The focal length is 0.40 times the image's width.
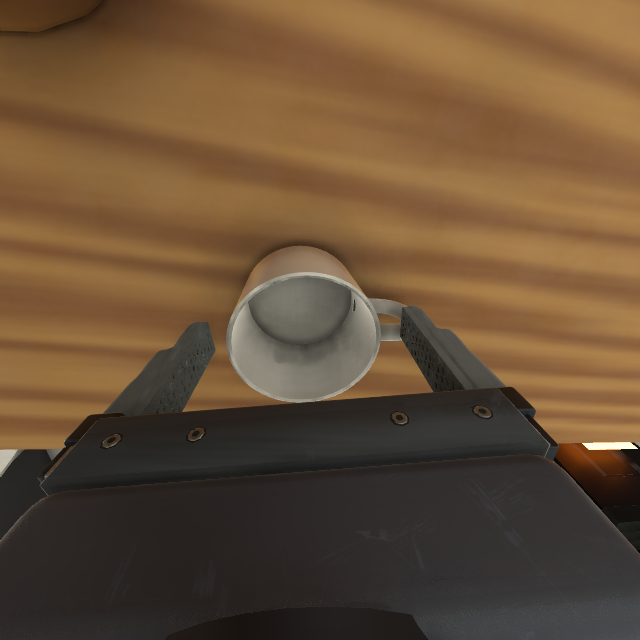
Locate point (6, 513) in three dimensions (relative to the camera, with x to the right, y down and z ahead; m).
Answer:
(-1.227, 0.757, 1.086)

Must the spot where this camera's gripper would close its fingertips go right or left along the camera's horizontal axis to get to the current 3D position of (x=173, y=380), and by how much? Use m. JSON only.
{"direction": "left", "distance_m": 0.054}

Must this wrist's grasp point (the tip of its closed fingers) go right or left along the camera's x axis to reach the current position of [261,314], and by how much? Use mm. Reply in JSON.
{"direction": "left", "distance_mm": 38}

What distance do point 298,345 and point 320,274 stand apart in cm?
10.4

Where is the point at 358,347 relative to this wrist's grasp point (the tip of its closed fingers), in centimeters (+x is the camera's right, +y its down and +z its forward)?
(3.5, 1.4, 2.9)

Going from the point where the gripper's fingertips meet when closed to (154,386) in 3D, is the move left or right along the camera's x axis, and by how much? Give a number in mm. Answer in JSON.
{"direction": "left", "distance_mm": 57}

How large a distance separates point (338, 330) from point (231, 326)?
0.334 feet

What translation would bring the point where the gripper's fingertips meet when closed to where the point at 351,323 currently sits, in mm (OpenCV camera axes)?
(32, -3, 52)

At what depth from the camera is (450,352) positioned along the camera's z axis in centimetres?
11.4

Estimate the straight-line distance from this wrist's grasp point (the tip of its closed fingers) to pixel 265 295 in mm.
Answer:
63

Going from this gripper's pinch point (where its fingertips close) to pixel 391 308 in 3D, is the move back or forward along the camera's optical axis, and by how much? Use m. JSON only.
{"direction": "forward", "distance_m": 0.042}

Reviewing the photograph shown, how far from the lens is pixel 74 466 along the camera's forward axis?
2.46 inches

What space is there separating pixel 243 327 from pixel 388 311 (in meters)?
0.106

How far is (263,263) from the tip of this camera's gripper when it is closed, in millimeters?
56

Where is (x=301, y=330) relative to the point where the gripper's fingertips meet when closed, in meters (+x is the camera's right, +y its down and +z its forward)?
(-0.007, 0.003, 0.066)

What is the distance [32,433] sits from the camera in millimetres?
258

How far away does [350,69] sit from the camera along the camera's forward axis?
0.158 meters

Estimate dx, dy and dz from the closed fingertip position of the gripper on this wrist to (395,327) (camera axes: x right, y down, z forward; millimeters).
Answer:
(55, -1, 11)

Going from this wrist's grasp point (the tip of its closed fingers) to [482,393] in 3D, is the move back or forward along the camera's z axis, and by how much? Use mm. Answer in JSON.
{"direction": "back", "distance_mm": 89}

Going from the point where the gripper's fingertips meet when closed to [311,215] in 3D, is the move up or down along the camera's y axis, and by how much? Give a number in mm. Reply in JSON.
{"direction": "up", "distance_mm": 78}
